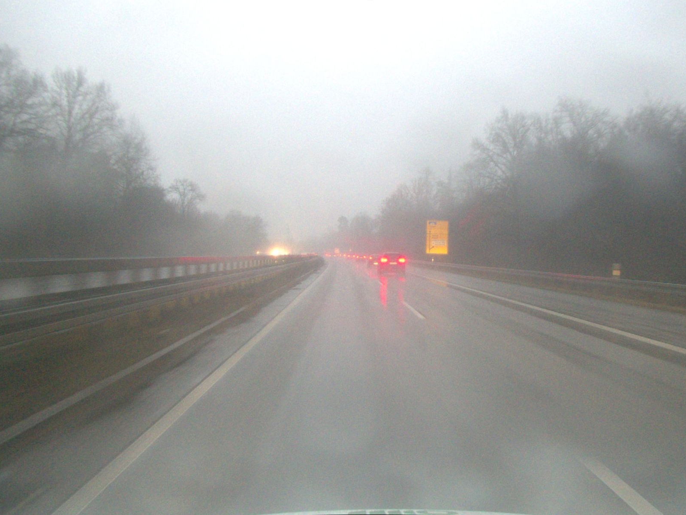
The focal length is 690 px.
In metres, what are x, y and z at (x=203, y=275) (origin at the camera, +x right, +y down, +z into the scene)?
(-3.63, 0.45, 18.11)

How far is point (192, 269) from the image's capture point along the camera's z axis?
55.2 feet

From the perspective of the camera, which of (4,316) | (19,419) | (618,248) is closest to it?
(19,419)

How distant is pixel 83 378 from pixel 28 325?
79cm

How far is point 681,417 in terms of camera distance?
6614mm

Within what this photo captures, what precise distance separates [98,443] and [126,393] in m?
2.16

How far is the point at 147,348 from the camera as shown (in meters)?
10.1

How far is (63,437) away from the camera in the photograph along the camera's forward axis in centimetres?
602

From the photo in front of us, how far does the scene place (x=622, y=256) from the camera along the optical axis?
25.7 meters

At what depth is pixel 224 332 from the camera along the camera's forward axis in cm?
1357

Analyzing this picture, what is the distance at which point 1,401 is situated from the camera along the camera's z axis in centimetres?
633

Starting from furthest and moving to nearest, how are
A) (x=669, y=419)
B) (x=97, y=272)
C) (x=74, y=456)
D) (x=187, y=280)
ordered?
(x=187, y=280)
(x=97, y=272)
(x=669, y=419)
(x=74, y=456)

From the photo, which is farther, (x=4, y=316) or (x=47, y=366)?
(x=47, y=366)

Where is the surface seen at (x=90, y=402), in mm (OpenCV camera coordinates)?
(-2496, 1370, 6956)

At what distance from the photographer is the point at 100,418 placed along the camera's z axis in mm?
6908

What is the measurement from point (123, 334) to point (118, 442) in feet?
21.0

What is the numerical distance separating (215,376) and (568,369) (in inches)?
184

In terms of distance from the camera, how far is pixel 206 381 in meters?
8.24

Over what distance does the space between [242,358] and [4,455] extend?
5.05m

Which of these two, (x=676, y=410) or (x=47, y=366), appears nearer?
(x=676, y=410)

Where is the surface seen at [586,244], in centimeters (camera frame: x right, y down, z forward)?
(1469, -76, 4133)

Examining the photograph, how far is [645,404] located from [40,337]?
6.99 m

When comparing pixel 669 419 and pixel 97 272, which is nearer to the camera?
pixel 669 419
